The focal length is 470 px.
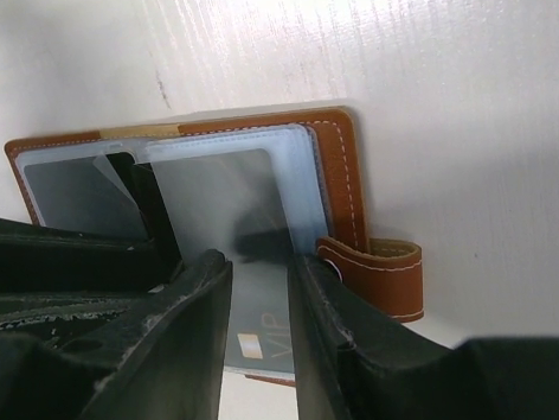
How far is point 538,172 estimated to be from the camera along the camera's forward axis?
0.112 meters

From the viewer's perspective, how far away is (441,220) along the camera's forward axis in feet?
0.419

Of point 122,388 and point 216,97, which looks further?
point 216,97

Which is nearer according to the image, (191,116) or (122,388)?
(122,388)

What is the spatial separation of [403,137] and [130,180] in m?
0.099

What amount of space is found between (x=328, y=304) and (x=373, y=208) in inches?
1.87

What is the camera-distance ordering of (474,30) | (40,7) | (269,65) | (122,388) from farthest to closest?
(40,7) → (269,65) → (474,30) → (122,388)

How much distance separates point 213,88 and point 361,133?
1.93 inches

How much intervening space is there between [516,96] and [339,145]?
1.77 inches

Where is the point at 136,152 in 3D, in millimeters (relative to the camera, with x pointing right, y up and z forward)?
(-50, 20, 160)

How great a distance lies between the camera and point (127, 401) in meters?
0.048

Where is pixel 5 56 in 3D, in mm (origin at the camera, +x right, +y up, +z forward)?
(-111, 62, 183)

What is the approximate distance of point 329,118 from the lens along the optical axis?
5.04 inches

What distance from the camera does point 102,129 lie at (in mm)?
174

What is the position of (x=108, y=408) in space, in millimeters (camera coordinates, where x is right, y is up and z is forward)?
(-17, -20, 46)

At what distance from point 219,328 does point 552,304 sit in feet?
0.286

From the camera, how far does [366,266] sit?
0.432 ft

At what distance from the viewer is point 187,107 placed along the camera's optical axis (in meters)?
0.152

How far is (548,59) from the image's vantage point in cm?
10.2

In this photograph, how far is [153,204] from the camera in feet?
0.546

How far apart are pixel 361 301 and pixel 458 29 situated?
0.217 ft

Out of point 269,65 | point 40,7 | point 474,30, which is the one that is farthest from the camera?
point 40,7

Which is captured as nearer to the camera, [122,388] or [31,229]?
[122,388]
